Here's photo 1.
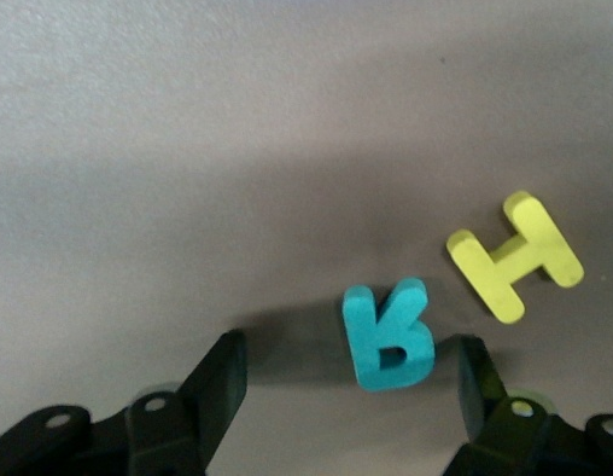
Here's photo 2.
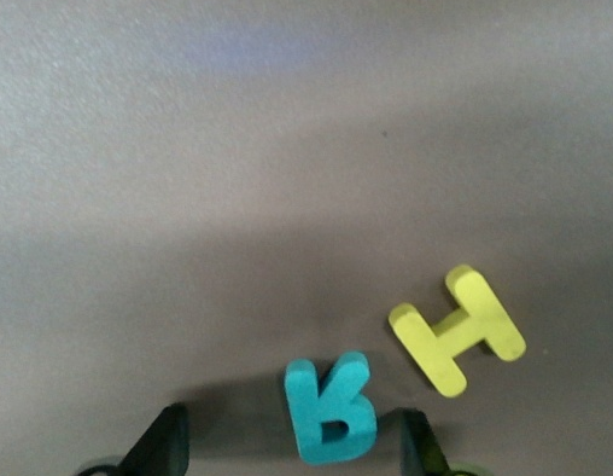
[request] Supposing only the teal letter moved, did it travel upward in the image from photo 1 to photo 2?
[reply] no
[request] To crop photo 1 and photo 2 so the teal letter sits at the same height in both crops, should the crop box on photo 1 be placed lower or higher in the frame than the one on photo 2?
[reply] higher
